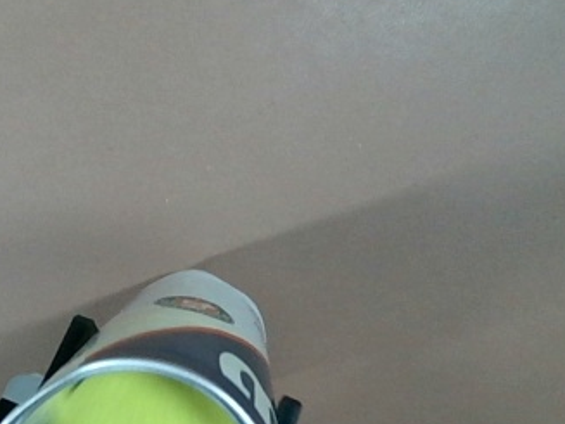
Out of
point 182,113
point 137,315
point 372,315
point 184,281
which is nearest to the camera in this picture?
point 137,315

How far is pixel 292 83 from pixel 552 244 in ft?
0.518

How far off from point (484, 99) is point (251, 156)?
0.119 m

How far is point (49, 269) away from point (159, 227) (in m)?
0.063

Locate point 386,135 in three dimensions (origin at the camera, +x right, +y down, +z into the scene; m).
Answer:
(0.051, -0.038, 0.348)

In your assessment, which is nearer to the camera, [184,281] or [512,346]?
[184,281]

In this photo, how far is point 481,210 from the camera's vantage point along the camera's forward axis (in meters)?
0.356

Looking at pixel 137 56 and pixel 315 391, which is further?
pixel 315 391

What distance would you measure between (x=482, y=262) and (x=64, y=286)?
0.220 m

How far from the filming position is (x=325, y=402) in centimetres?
36.5

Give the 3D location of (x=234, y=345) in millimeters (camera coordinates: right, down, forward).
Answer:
(-15, 42, 208)

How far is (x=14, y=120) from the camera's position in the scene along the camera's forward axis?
332mm

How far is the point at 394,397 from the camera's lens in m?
0.367

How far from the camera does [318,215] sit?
0.350 metres

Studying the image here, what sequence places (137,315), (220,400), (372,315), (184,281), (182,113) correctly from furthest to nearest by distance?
(372,315)
(182,113)
(184,281)
(137,315)
(220,400)

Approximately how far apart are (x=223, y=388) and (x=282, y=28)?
0.727ft

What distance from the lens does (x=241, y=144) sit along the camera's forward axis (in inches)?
13.48

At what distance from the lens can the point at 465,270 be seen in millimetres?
360

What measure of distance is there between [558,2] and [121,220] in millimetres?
240

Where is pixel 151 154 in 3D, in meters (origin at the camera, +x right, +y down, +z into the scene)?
(-0.067, -0.029, 0.340)

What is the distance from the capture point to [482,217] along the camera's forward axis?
0.357 metres

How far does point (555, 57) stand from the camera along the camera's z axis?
0.349m
